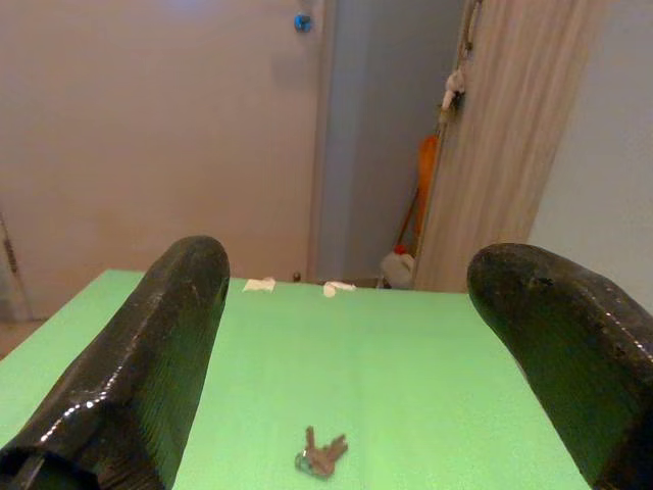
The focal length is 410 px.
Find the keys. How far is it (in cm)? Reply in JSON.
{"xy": [321, 455], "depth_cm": 34.2}
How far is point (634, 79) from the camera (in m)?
0.361
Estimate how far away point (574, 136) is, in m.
0.423
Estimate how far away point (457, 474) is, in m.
0.340
